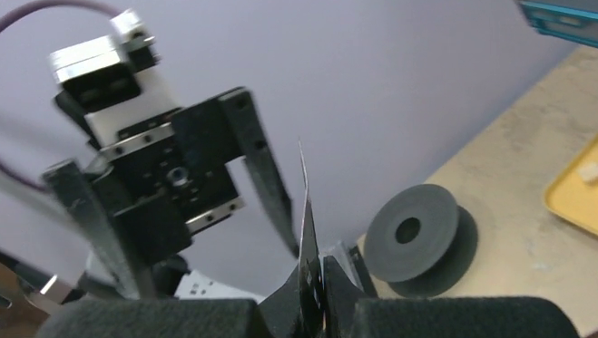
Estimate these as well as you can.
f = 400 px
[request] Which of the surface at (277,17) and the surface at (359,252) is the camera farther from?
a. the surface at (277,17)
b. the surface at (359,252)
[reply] b. the surface at (359,252)
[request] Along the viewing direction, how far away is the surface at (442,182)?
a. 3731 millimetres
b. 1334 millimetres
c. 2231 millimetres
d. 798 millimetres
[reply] d. 798 millimetres
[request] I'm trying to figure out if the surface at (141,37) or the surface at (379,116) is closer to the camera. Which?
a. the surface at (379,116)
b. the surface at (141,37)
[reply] b. the surface at (141,37)
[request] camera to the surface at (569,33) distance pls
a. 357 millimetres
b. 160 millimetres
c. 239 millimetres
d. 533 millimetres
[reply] a. 357 millimetres
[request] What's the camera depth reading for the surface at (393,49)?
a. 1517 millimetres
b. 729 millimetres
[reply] b. 729 millimetres
